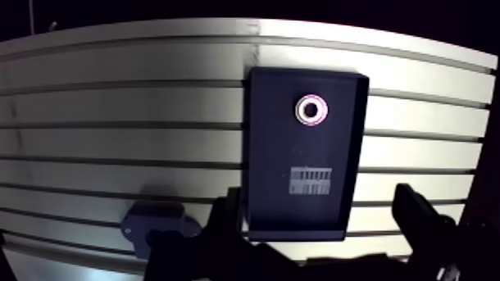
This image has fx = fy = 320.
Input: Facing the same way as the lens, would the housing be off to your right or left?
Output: Left.
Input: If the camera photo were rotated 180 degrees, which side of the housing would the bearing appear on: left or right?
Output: Left.
